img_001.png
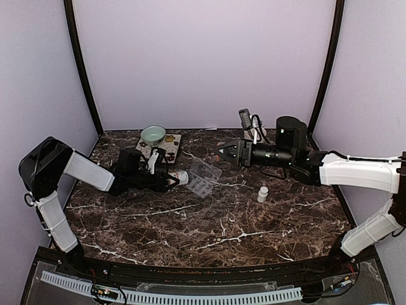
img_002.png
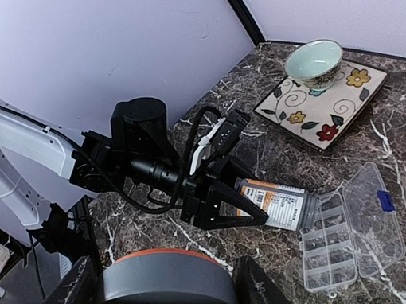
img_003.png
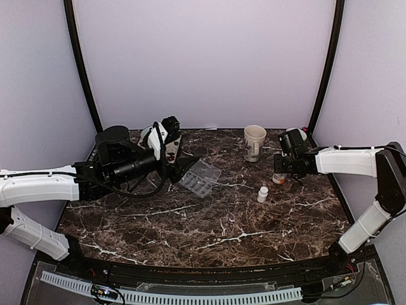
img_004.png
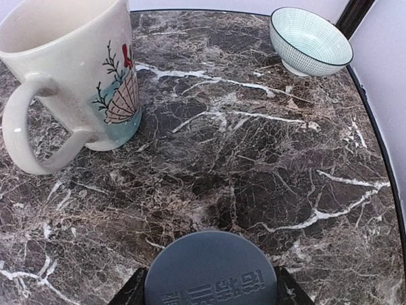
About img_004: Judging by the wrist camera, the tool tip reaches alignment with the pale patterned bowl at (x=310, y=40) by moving up.
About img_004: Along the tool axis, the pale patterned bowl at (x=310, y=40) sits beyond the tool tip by 9.9 inches.
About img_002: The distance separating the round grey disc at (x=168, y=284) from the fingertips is 0.9 inches.
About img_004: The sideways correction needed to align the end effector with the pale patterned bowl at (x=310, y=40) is 5.4 inches right.
